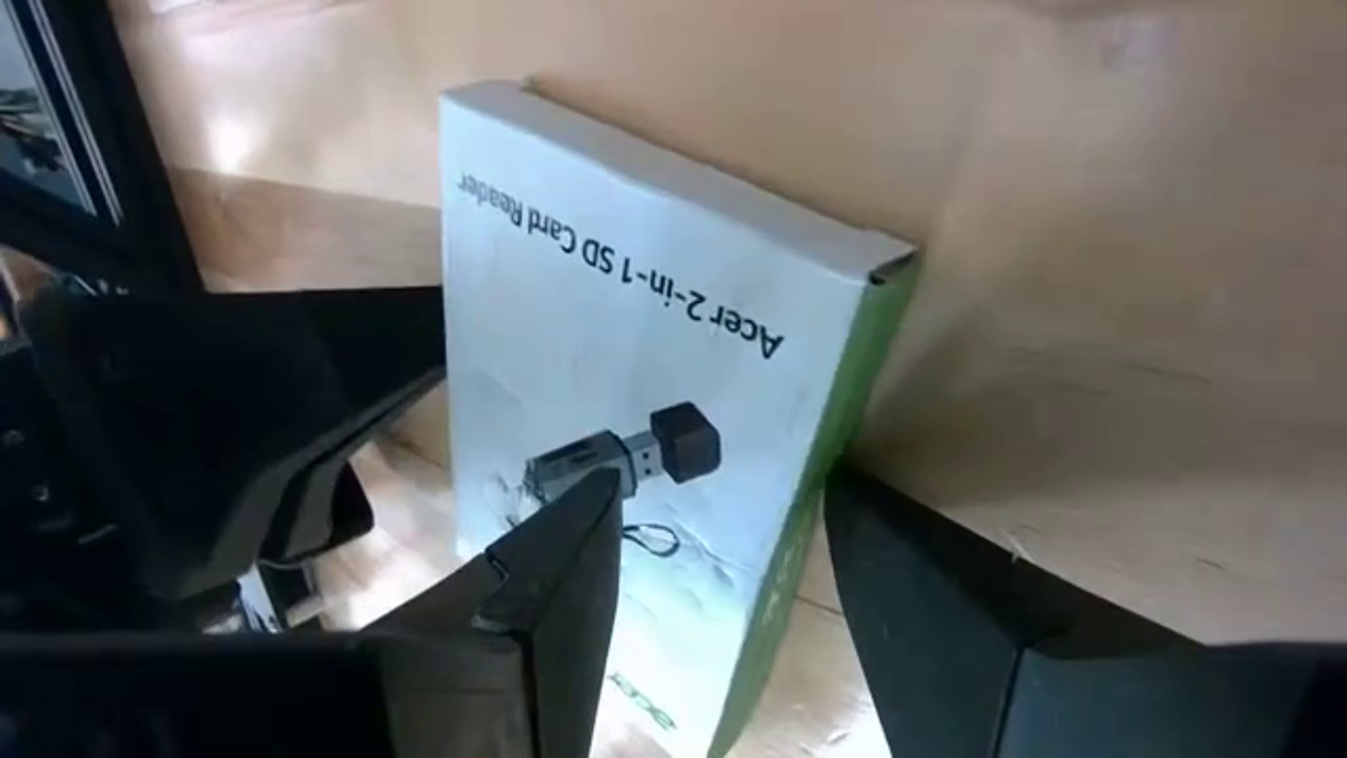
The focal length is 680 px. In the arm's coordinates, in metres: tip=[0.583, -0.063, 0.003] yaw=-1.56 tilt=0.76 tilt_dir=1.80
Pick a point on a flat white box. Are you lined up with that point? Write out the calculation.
Flat white box: pixel (630, 361)
Going straight down, the gripper lands at: (741, 503)
Gap right in the picture ≈ -0.013 m
Gap up in the picture ≈ 0.026 m
Picture right, in the arm's axes = (cos(yaw), sin(yaw)) = (cos(-1.56), sin(-1.56)) = (0.011, -1.000)
Picture up, in the arm's axes = (-sin(yaw), cos(yaw)) = (1.000, 0.011)
Move = gap right × picture right + gap up × picture up = -0.013 × (0.011, -1.000) + 0.026 × (1.000, 0.011) = (0.026, 0.013) m
Target = tip + move = (0.583, -0.063) + (0.026, 0.013) = (0.609, -0.050) m
Length of the move = √(0.026² + 0.013²) = 0.029 m
Lined up (within 0.02 m)? 0.029 ≥ 0.02, so no
